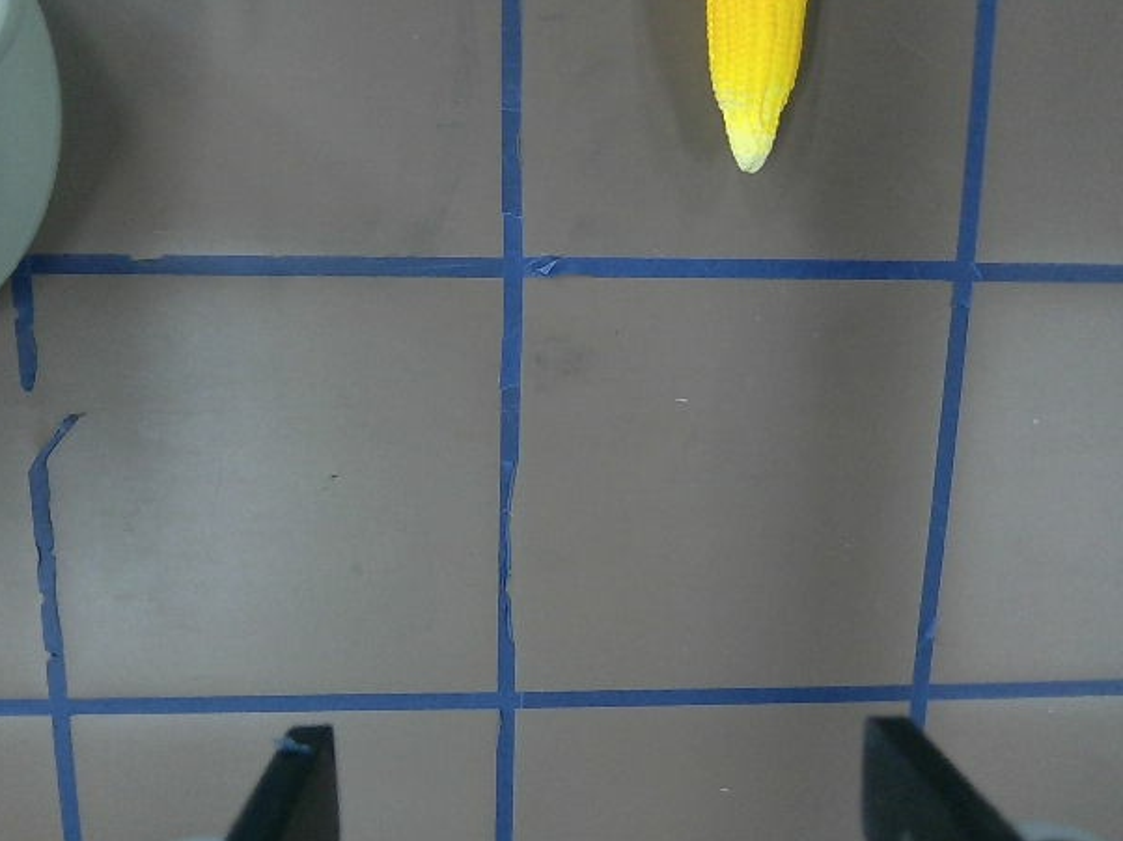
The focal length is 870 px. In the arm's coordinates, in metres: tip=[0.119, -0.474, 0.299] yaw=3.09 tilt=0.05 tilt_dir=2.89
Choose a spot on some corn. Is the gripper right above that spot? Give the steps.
Corn: at (756, 15)
Spot straight below the gripper: (524, 467)
Gap right in the image ~ 0.105 m
Gap up in the image ~ 0.210 m
Image right, in the arm's axes = (cos(yaw), sin(yaw)) = (cos(3.09), sin(3.09)) = (-0.999, 0.052)
Image up, in the arm's axes = (-sin(yaw), cos(yaw)) = (-0.052, -0.999)
Move = gap right * image right + gap up * image up = 0.105 * (-0.999, 0.052) + 0.210 * (-0.052, -0.999) = (-0.116, -0.204) m
New position = tip + move = (0.119, -0.474) + (-0.116, -0.204) = (0.003, -0.678) m
Length of the move = sqrt((-0.116)**2 + (-0.204)**2) = 0.235 m
Lined up (within 0.02 m)? 0.235 >= 0.02, so no
